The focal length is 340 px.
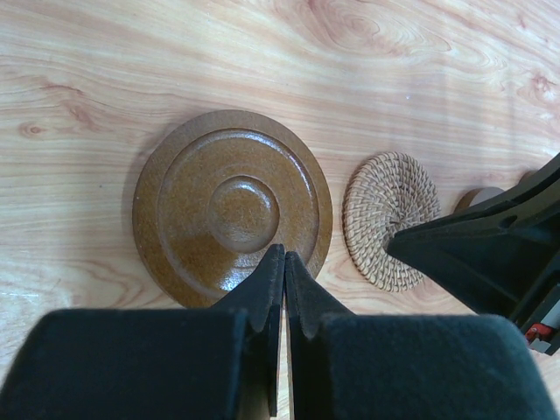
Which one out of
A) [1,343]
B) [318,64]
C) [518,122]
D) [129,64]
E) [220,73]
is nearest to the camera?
[1,343]

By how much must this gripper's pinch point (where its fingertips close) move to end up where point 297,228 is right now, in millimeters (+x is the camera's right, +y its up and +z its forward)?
(8, 10, 45)

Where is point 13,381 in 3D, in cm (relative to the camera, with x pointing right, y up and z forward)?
(-2.4, -1.5, 3.0)

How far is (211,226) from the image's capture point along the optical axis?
170 mm

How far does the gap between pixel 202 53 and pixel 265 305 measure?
15.0 centimetres

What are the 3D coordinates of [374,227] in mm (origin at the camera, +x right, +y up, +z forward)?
(60, -9, 231)

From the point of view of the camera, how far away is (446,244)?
0.651 ft

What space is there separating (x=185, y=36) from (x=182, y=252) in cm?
11.1

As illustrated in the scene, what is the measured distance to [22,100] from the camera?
0.457 feet

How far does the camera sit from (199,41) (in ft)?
0.590

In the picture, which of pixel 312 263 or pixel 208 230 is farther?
pixel 312 263

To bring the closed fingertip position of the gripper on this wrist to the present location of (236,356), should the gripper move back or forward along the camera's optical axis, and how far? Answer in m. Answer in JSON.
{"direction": "back", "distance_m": 0.113}

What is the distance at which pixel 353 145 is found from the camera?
0.760ft

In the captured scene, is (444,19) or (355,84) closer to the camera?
(355,84)

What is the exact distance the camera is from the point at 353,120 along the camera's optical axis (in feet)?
0.764

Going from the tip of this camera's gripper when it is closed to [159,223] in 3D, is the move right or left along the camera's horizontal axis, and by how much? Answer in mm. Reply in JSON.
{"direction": "left", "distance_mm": 57}

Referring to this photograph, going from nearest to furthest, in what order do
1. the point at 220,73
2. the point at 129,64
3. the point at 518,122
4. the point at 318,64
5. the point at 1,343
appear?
1. the point at 1,343
2. the point at 129,64
3. the point at 220,73
4. the point at 318,64
5. the point at 518,122

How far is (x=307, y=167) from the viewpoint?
0.198 m

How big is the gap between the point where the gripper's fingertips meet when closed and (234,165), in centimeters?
5.8

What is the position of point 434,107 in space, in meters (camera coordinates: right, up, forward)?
(0.123, 0.087, 0.280)

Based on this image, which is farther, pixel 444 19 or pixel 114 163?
pixel 444 19

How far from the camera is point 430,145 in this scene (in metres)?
0.275

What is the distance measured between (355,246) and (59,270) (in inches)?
6.38

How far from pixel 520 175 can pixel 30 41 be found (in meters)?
0.406

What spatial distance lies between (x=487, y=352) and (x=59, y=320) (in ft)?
0.136

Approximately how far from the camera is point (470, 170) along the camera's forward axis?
301 millimetres

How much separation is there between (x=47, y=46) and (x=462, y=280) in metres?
0.244
